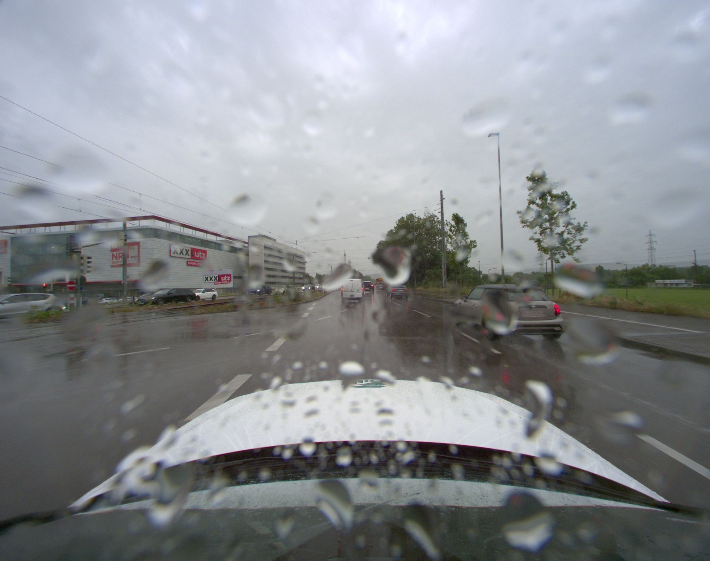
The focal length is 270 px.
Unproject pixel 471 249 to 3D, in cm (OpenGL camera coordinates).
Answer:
(1204, 320, -2881)

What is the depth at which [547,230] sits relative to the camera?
16.6 m

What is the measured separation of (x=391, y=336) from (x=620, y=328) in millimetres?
6203

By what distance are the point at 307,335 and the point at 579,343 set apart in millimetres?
6656

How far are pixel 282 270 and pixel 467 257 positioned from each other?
18.6 meters

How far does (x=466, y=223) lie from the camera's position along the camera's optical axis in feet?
90.5

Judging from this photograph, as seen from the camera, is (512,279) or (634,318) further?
(512,279)

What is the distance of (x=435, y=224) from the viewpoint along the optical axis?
155 feet

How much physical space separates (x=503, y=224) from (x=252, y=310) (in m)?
18.4

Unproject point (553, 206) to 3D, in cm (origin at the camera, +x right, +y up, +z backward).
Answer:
(1142, 422, -1567)

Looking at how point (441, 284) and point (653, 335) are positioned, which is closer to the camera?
point (653, 335)

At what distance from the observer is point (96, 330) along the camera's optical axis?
40.3ft

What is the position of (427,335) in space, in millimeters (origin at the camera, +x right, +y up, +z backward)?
(1874, -1573, -7414)

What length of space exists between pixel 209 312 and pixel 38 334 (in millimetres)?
8694

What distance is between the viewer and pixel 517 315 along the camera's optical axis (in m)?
6.00

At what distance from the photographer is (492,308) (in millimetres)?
6643

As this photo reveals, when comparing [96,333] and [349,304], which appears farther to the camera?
[349,304]

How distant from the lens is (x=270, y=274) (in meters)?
16.4

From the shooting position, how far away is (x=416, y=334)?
7532mm

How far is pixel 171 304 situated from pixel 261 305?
11439 millimetres

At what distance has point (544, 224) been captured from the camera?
17149 millimetres

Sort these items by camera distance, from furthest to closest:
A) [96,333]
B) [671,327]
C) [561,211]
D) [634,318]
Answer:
[561,211], [96,333], [634,318], [671,327]

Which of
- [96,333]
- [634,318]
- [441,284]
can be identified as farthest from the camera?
[441,284]
